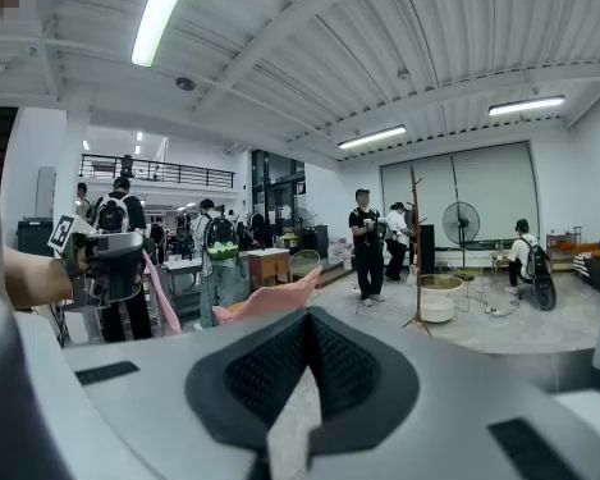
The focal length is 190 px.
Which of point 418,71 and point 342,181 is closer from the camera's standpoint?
point 418,71

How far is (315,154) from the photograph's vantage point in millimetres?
4316

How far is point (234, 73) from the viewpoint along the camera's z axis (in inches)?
57.98

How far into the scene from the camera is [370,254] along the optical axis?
2544mm

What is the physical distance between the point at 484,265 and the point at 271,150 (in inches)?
193.06

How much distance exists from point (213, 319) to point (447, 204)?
4.787 metres

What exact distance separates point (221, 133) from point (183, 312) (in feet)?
8.771

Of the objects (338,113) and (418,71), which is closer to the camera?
(418,71)

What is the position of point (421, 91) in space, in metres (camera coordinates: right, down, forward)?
(1.646, -1.973, 1.864)

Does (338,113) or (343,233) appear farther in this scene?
(343,233)

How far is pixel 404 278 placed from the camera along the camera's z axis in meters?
3.563

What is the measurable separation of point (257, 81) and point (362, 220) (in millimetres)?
2211

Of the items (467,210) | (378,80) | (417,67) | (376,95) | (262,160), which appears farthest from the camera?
(262,160)

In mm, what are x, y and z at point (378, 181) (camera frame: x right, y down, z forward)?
(1976, -1462, 4488)

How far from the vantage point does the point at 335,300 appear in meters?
2.962

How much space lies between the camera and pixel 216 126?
2.561m

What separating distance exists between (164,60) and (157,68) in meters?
0.155

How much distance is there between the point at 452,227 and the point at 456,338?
2468mm

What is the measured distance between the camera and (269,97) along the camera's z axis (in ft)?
7.124

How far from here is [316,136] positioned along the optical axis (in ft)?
10.678

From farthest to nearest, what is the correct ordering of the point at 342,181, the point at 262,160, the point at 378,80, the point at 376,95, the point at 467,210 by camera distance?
the point at 262,160, the point at 342,181, the point at 467,210, the point at 376,95, the point at 378,80

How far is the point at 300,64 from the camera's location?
1572 millimetres

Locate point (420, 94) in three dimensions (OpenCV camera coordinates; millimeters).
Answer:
(1645, -1958, 1904)
